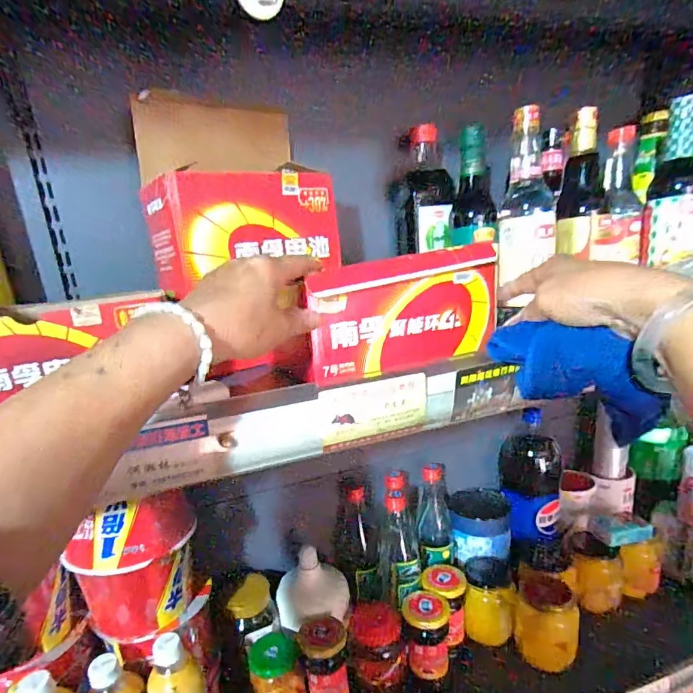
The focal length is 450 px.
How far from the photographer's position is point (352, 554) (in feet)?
2.10

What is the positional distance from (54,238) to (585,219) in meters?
0.61

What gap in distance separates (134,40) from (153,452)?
43.4 cm

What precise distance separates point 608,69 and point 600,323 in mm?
519

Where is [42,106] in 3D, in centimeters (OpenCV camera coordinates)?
(-31.0, -24.0, 47.1)

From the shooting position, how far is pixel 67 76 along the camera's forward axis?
1.552 ft

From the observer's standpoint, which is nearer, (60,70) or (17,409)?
(17,409)

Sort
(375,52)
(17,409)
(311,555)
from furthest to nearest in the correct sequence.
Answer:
(311,555), (375,52), (17,409)

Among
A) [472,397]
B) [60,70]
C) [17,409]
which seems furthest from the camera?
[60,70]

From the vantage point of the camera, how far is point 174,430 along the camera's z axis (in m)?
0.29

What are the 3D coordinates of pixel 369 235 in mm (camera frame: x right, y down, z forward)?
(28, -143, 622)

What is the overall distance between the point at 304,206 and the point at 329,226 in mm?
38

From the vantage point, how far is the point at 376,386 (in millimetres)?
341

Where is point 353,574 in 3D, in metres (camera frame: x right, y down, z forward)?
(0.010, 0.338, 0.627)

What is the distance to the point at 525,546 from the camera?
703mm

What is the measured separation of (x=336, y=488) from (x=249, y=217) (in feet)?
1.37

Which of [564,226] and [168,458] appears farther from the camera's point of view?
[564,226]

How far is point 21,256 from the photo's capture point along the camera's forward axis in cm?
48.3

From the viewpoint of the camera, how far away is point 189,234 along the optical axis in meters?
0.43

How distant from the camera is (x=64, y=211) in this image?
51.0 cm

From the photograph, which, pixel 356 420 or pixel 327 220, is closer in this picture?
pixel 356 420

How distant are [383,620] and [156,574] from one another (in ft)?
1.07

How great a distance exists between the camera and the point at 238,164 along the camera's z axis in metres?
0.55
